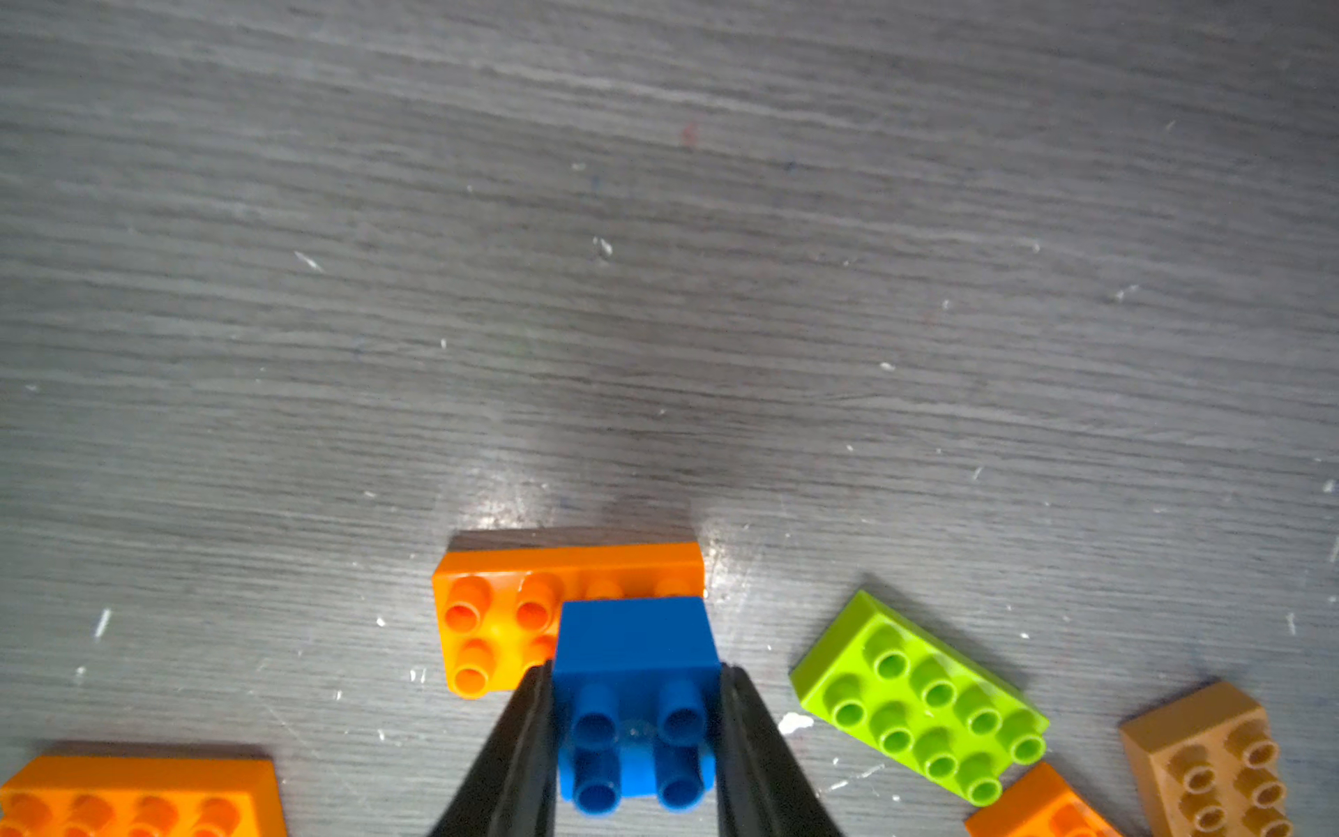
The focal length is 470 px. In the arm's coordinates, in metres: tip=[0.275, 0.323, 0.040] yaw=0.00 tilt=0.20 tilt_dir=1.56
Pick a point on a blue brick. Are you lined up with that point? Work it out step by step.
Blue brick: at (632, 637)
Going straight down, the gripper lands at: (653, 688)
Gap right in the image: about -0.004 m
Gap up in the image: about 0.010 m
Image right, in the arm's axes = (cos(yaw), sin(yaw)) = (cos(0.00), sin(0.00)) = (1.000, 0.000)
Image up, in the arm's axes = (-sin(yaw), cos(yaw)) = (0.000, 1.000)
Move = gap right * image right + gap up * image up = -0.004 * (1.000, 0.000) + 0.010 * (0.000, 1.000) = (-0.004, 0.010) m
New position = tip + move = (0.275, 0.323) + (-0.004, 0.010) = (0.271, 0.333) m
Distance to move = sqrt((-0.004)^2 + 0.010^2) = 0.011 m
Lined up (within 0.02 m)? 0.011 < 0.02, so yes
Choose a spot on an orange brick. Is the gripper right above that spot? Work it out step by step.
Orange brick: at (492, 616)
Going straight down, the gripper lands at: (653, 688)
Gap right in the image: about -0.038 m
Gap up in the image: about 0.004 m
Image right, in the arm's axes = (cos(yaw), sin(yaw)) = (cos(0.00), sin(0.00)) = (1.000, 0.000)
Image up, in the arm's axes = (-sin(yaw), cos(yaw)) = (0.000, 1.000)
Move = gap right * image right + gap up * image up = -0.038 * (1.000, 0.000) + 0.004 * (0.000, 1.000) = (-0.038, 0.004) m
New position = tip + move = (0.275, 0.323) + (-0.038, 0.004) = (0.237, 0.327) m
Distance to move = sqrt((-0.038)^2 + 0.004^2) = 0.038 m
Lined up (within 0.02 m)? 0.038 >= 0.02, so no
